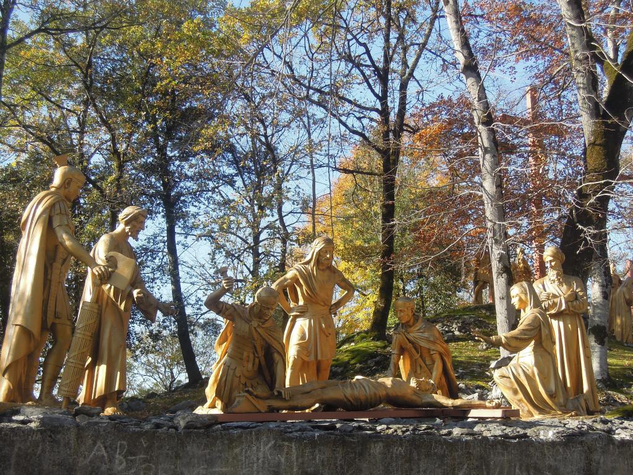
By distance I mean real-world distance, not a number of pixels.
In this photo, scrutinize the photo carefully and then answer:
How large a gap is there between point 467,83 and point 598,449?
7756mm

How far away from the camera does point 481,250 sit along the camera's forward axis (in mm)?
14492

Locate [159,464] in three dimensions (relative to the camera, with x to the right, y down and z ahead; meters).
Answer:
(-1.27, 1.83, 5.50)

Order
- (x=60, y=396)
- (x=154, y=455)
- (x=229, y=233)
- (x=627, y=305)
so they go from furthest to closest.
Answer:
(x=627, y=305), (x=229, y=233), (x=60, y=396), (x=154, y=455)

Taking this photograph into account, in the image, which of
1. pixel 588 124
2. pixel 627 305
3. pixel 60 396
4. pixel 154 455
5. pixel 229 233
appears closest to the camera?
pixel 154 455

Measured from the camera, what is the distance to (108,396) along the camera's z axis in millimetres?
7191

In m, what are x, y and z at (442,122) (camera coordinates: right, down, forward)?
(3.26, -2.95, 17.58)

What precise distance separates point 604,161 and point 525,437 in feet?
24.1

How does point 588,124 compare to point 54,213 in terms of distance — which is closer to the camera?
point 54,213

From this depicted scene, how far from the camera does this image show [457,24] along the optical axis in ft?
41.2

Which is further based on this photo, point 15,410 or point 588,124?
point 588,124

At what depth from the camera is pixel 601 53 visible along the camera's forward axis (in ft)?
43.8

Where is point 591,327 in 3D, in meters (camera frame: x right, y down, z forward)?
(4.83, 1.58, 11.96)

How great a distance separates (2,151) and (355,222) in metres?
10.1

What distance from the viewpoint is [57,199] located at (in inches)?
289

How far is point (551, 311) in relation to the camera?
28.9 feet

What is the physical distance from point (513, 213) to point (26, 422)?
12.9 metres

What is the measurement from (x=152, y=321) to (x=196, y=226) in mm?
9186

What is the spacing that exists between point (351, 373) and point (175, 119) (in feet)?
28.8

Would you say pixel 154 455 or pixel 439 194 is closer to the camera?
pixel 154 455

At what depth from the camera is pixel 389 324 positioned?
2236 cm

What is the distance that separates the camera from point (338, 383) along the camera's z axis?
271 inches

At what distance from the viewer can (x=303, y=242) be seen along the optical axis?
15539 millimetres
